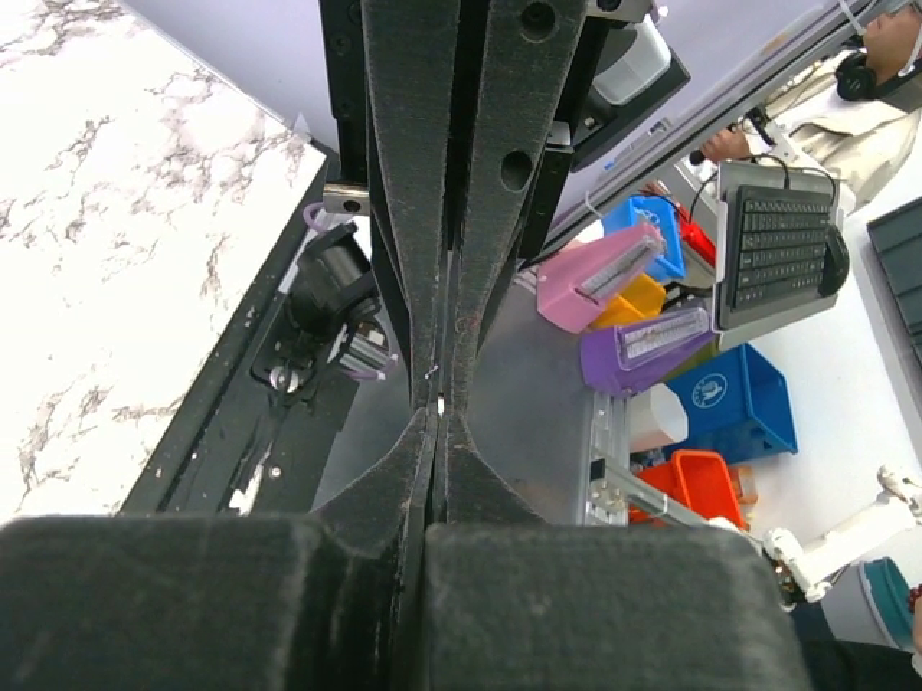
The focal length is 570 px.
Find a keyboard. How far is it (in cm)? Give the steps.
Location: (780, 226)
Endpoints: (772, 304), (782, 191)
Size in the image = √((782 − 772)² + (304 − 191)²) = 113 px
Real size ≈ 12.9 cm
Depth = focal length × real size ÷ size in the image = 570 × 12.9 ÷ 113 = 65.1 cm
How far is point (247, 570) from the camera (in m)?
0.032
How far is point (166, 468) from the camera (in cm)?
49.1
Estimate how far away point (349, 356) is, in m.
0.623
